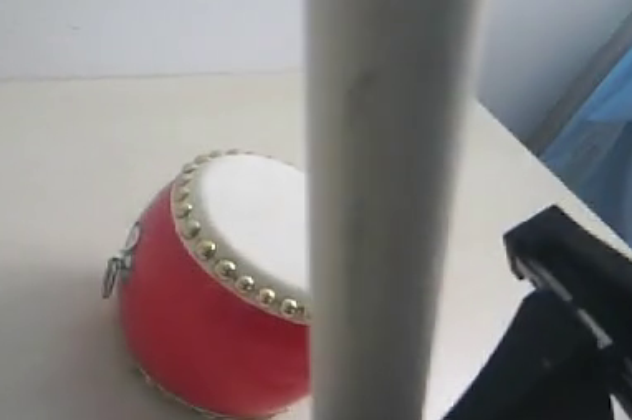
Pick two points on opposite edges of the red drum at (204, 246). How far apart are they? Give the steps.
Actual size: about 13.7 cm
Opposite edges: (201, 155), (212, 415)
Size in the image = sqrt((212 - 201)^2 + (415 - 155)^2) = 260 px
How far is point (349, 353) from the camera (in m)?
0.086
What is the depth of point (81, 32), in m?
0.577
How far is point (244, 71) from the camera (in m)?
0.747
